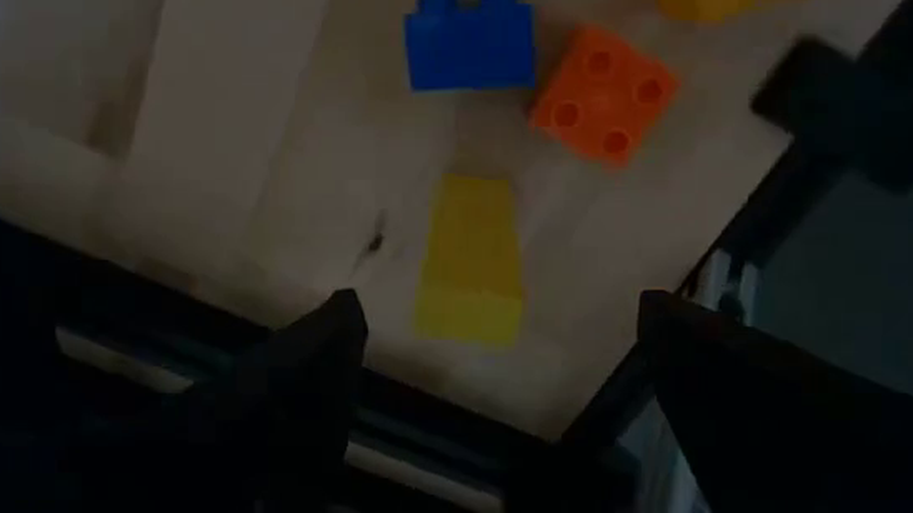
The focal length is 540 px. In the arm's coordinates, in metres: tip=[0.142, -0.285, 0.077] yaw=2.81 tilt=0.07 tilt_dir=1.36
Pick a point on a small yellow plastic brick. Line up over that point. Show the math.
Small yellow plastic brick: at (472, 258)
Spot straight below the gripper: (501, 266)
Error right in the picture ≈ -0.007 m
Error up in the picture ≈ -0.001 m
Picture right, in the arm's axes = (cos(yaw), sin(yaw)) = (cos(2.81), sin(2.81)) = (-0.946, 0.326)
Picture up, in the arm's axes = (-sin(yaw), cos(yaw)) = (-0.326, -0.946)
Move = error right × picture right + error up × picture up = -0.007 × (-0.946, 0.326) + (-0.001) × (-0.326, -0.946) = (0.007, -0.001) m
New position = tip + move = (0.142, -0.285) + (0.007, -0.001) = (0.149, -0.286) m
Distance to move = √(0.007² + (-0.001)²) = 0.007 m
Already lined up (within 0.02 m)? 0.007 < 0.02, so yes
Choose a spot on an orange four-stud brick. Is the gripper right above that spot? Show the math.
Orange four-stud brick: at (602, 92)
Spot straight below the gripper: (501, 266)
Error right in the picture ≈ 0.028 m
Error up in the picture ≈ 0.034 m
Picture right, in the arm's axes = (cos(yaw), sin(yaw)) = (cos(2.81), sin(2.81)) = (-0.946, 0.326)
Picture up, in the arm's axes = (-sin(yaw), cos(yaw)) = (-0.326, -0.946)
Move = error right × picture right + error up × picture up = 0.028 × (-0.946, 0.326) + 0.034 × (-0.326, -0.946) = (-0.038, -0.023) m
New position = tip + move = (0.142, -0.285) + (-0.038, -0.023) = (0.104, -0.308) m
Distance to move = √((-0.038)² + (-0.023)²) = 0.044 m
Lined up (within 0.02 m)? 0.044 ≥ 0.02, so no
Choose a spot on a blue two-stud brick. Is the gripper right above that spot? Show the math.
Blue two-stud brick: at (468, 39)
Spot straight below the gripper: (501, 266)
Error right in the picture ≈ -0.007 m
Error up in the picture ≈ 0.048 m
Picture right, in the arm's axes = (cos(yaw), sin(yaw)) = (cos(2.81), sin(2.81)) = (-0.946, 0.326)
Picture up, in the arm's axes = (-sin(yaw), cos(yaw)) = (-0.326, -0.946)
Move = error right × picture right + error up × picture up = -0.007 × (-0.946, 0.326) + 0.048 × (-0.326, -0.946) = (-0.009, -0.048) m
New position = tip + move = (0.142, -0.285) + (-0.009, -0.048) = (0.133, -0.333) m
Distance to move = √((-0.009)² + (-0.048)²) = 0.049 m
Lined up (within 0.02 m)? 0.049 ≥ 0.02, so no
